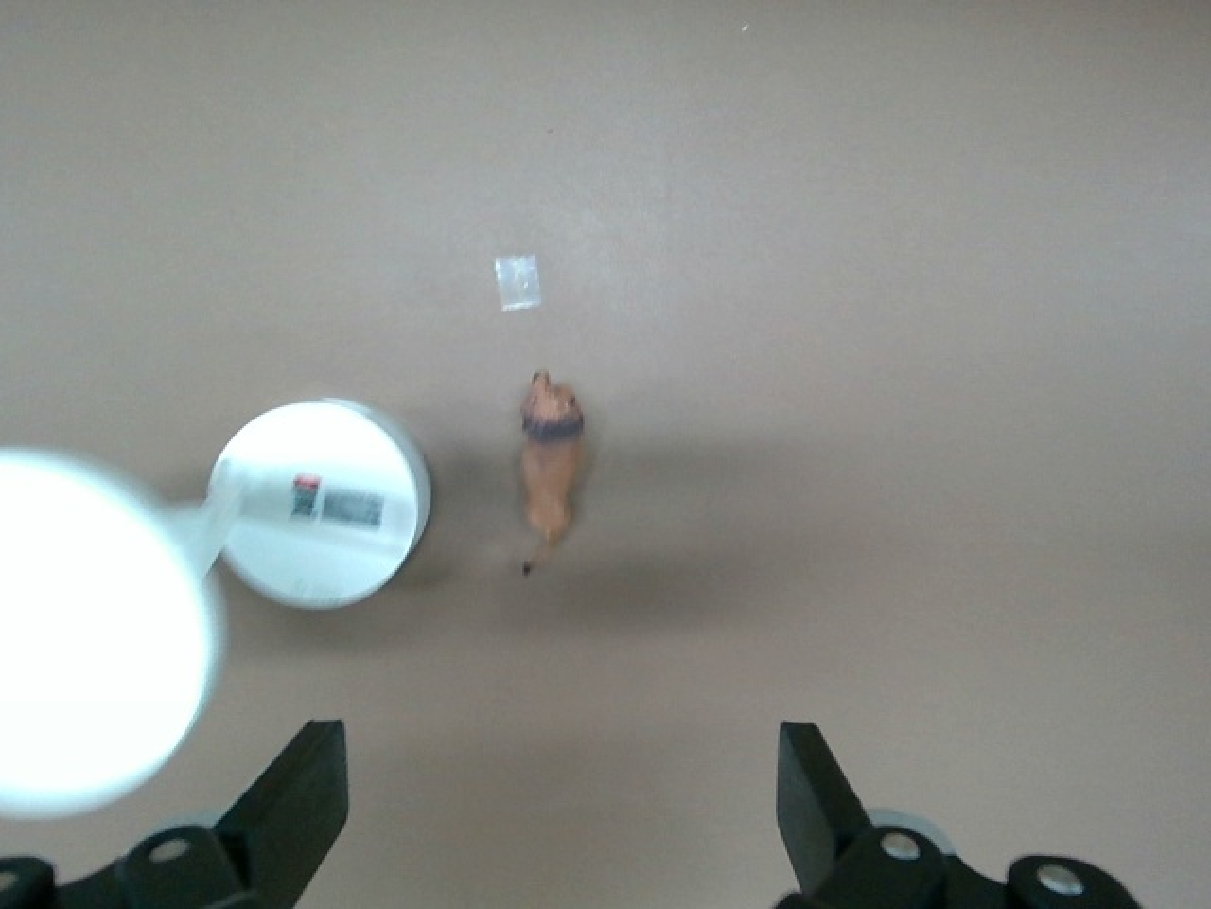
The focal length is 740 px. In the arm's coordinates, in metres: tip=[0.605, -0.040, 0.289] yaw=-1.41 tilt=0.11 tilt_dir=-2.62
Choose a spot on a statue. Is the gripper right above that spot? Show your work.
Statue: at (553, 459)
Going straight down, the gripper lands at: (575, 471)
Error right in the picture ≈ -0.011 m
Error up in the picture ≈ 0.019 m
Picture right, in the arm's axes = (cos(yaw), sin(yaw)) = (cos(-1.41), sin(-1.41)) = (0.160, -0.987)
Picture up, in the arm's axes = (-sin(yaw), cos(yaw)) = (0.987, 0.160)
Move = error right × picture right + error up × picture up = -0.011 × (0.160, -0.987) + 0.019 × (0.987, 0.160) = (0.017, 0.014) m
New position = tip + move = (0.605, -0.040) + (0.017, 0.014) = (0.622, -0.026) m
Length of the move = √(0.017² + 0.014²) = 0.022 m
Lined up (within 0.02 m)? 0.022 ≥ 0.02, so no
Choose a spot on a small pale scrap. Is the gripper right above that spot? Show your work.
Small pale scrap: at (517, 283)
Going straight down, the gripper lands at: (575, 471)
Error right in the picture ≈ -0.031 m
Error up in the picture ≈ 0.114 m
Picture right, in the arm's axes = (cos(yaw), sin(yaw)) = (cos(-1.41), sin(-1.41)) = (0.160, -0.987)
Picture up, in the arm's axes = (-sin(yaw), cos(yaw)) = (0.987, 0.160)
Move = error right × picture right + error up × picture up = -0.031 × (0.160, -0.987) + 0.114 × (0.987, 0.160) = (0.108, 0.049) m
New position = tip + move = (0.605, -0.040) + (0.108, 0.049) = (0.713, 0.009) m
Length of the move = √(0.108² + 0.049²) = 0.119 m
Lined up (within 0.02 m)? 0.119 ≥ 0.02, so no
